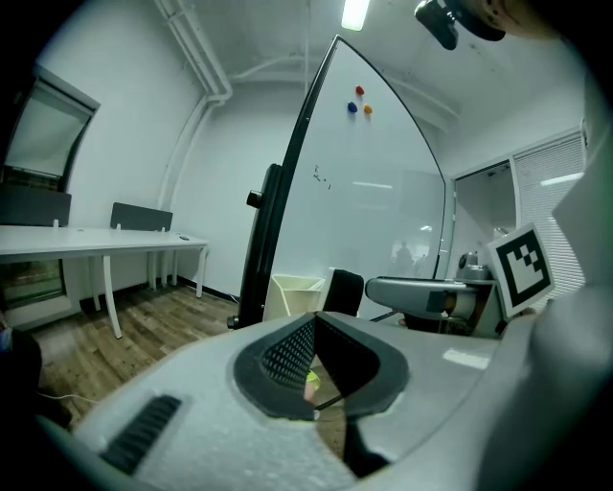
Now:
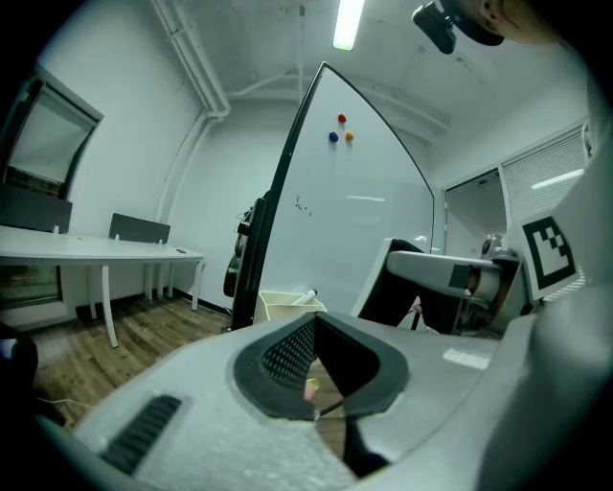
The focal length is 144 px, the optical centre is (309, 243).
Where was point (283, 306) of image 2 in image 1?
[298, 291]
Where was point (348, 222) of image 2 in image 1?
[367, 201]
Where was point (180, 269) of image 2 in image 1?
[184, 257]
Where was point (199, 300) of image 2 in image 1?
[204, 287]
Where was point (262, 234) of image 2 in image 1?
[276, 208]
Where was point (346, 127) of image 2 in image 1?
[364, 99]
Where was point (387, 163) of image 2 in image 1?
[404, 143]
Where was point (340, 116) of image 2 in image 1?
[358, 88]
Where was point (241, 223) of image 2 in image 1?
[252, 194]
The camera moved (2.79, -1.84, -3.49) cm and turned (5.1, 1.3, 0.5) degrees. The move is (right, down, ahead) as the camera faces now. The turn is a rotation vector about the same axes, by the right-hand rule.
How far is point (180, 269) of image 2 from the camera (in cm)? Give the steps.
Same point in image 1: (184, 257)
Lens distortion: too large to triangulate
Estimated depth ≈ 158.4 cm
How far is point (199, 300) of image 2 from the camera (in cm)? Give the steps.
Same point in image 1: (204, 287)
Lens distortion: too large to triangulate
Estimated depth ≈ 163.7 cm
